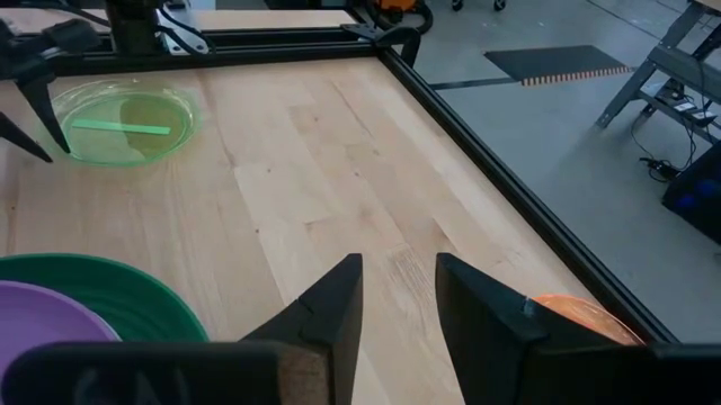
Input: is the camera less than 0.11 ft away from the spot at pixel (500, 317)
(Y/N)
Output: N
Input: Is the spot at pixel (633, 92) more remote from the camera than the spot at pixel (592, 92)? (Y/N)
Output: N
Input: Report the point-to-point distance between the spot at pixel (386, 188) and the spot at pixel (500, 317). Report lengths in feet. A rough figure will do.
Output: 1 ft
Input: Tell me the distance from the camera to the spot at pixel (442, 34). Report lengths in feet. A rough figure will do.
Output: 10 ft
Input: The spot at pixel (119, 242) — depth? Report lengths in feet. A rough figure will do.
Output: 1 ft
